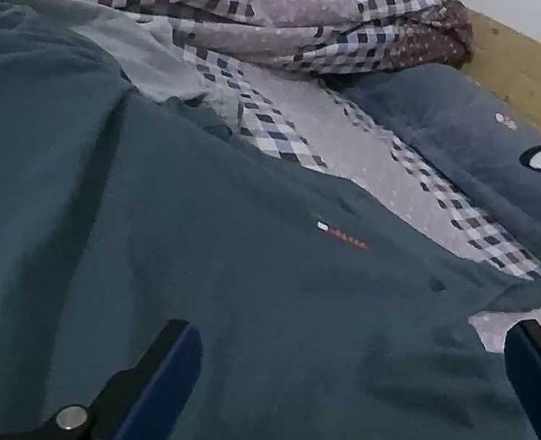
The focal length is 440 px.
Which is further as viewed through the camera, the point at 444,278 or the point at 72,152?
the point at 444,278

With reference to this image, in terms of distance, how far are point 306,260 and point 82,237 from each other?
0.182 meters

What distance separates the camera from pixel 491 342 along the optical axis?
40.9 centimetres

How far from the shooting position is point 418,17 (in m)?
0.954

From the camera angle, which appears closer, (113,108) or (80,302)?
(80,302)

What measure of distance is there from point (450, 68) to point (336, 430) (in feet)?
3.431

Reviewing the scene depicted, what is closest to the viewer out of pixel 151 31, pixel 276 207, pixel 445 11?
pixel 276 207

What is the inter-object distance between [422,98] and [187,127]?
0.799 meters

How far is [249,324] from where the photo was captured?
0.886 ft

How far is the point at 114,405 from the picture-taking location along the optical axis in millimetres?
78

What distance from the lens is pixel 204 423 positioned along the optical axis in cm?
21.0

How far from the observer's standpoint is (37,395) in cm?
15.8

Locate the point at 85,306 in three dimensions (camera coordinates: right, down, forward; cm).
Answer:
(-9.3, 4.2, 20.6)

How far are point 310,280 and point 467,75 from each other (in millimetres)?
1071

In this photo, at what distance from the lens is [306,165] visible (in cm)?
56.6

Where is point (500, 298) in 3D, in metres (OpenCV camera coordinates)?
(0.283, 0.101, 0.500)

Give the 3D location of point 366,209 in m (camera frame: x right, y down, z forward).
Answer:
(0.113, -0.012, 0.524)

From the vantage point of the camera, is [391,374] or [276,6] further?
[276,6]

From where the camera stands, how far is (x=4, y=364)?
152 mm

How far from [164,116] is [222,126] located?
7.40 inches

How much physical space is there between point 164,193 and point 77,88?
93 mm

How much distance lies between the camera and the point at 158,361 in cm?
9.2

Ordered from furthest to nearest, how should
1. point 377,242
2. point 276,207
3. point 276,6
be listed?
point 276,6 > point 377,242 > point 276,207
